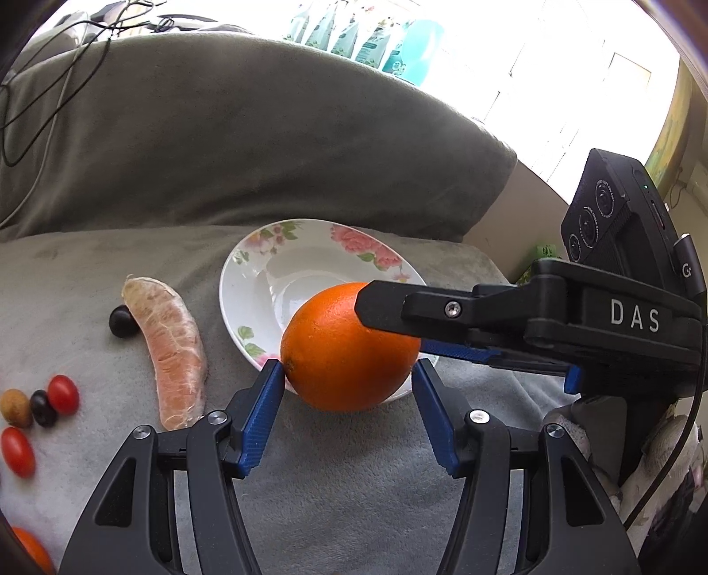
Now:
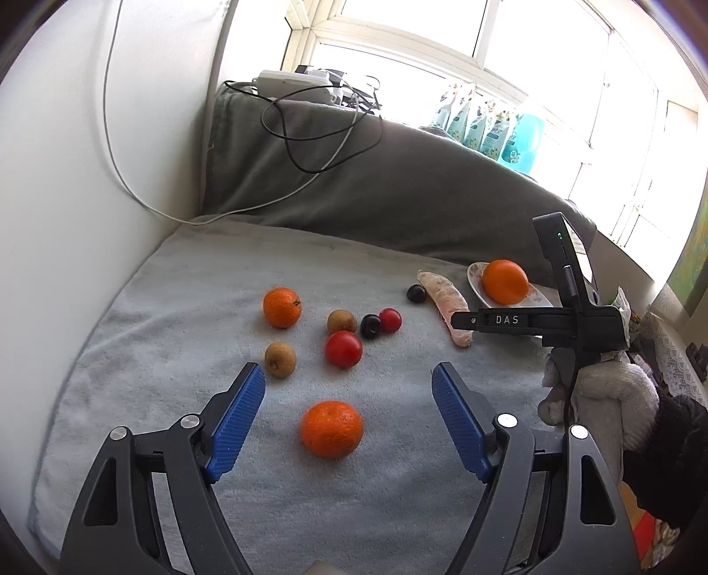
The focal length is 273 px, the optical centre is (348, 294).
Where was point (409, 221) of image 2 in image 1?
[169, 175]
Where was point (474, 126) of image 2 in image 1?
[342, 35]
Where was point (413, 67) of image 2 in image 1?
out of view
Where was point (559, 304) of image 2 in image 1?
[454, 269]
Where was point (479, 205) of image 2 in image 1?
[288, 122]
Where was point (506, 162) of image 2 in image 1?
[387, 76]
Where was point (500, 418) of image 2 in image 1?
on the gripper
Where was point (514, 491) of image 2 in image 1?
on the gripper
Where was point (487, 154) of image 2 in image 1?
[360, 68]
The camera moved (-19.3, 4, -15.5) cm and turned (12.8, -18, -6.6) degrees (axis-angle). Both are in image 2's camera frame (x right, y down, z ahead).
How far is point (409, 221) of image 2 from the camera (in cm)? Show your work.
Same point in image 1: (169, 175)
Lens distortion: too large to triangulate
Depth by eye: about 43.5 cm
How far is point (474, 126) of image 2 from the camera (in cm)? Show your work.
Same point in image 1: (342, 35)
Lens distortion: too large to triangulate
Depth by eye: about 66.4 cm
